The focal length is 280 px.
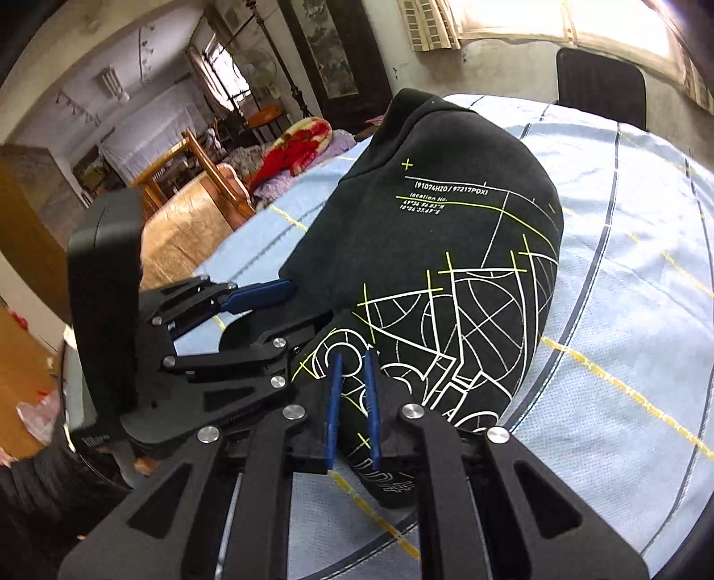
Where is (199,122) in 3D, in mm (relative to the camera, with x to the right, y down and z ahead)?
(-2286, -2519, 3006)

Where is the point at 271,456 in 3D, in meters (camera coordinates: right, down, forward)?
(-0.020, 0.040, 0.057)

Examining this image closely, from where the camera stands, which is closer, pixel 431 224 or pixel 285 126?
pixel 431 224

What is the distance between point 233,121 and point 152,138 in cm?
136.3

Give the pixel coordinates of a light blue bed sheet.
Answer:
[625,268]

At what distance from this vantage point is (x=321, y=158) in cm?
138.9

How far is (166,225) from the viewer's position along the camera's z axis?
0.626m

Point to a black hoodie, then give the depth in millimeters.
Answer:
(446, 223), 132 millimeters

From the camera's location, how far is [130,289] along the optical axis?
73mm

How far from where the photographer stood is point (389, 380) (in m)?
0.096

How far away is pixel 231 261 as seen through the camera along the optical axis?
1.112 feet

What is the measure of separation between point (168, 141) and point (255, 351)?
14.539ft

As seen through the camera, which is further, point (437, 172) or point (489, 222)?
point (437, 172)

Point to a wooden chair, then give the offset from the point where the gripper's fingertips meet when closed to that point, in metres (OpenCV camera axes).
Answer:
(214, 176), offset (-0.410, -0.377, 0.550)

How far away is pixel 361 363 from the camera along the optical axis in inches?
4.68

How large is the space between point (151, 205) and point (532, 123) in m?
0.955

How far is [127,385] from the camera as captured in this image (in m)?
0.082

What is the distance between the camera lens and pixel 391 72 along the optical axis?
1.251m

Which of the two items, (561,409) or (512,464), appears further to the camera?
(561,409)

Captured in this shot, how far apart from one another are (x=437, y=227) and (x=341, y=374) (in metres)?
0.085
